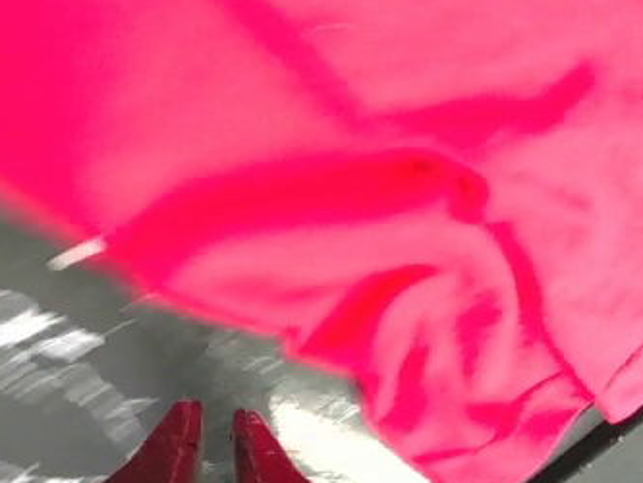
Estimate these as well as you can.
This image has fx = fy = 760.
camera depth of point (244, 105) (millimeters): 196
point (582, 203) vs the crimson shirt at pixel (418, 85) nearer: crimson shirt at pixel (418, 85)
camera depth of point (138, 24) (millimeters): 178
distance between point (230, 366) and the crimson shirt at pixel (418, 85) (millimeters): 109
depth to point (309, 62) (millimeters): 193
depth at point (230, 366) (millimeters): 251
